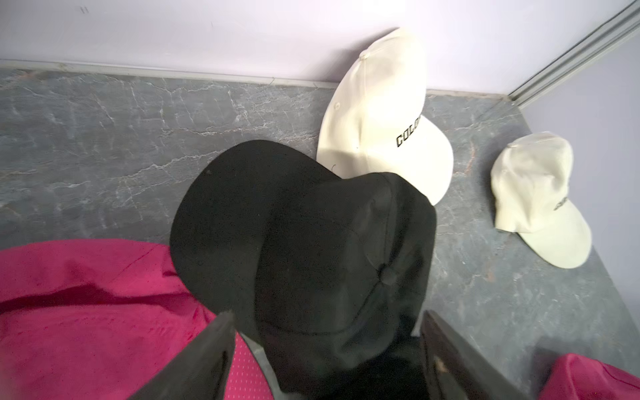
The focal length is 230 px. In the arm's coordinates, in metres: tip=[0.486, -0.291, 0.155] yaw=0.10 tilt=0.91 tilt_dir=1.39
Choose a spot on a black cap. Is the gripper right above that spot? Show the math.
Black cap: pixel (301, 247)
Going straight down, the gripper lands at: (289, 313)
Error right in the image ~ 0.008 m
Error up in the image ~ 0.044 m
Image right, in the arm's axes = (cos(yaw), sin(yaw)) = (cos(0.10), sin(0.10)) = (0.995, 0.100)
Image up, in the arm's axes = (-sin(yaw), cos(yaw)) = (-0.100, 0.995)
Move = error right * image right + error up * image up = 0.008 * (0.995, 0.100) + 0.044 * (-0.100, 0.995) = (0.004, 0.045) m
Target = tip + move = (0.486, -0.291) + (0.004, 0.045) = (0.490, -0.246) m
Length of the move = sqrt(0.004**2 + 0.045**2) = 0.045 m
Lined up (within 0.02 m)? 0.045 >= 0.02, so no
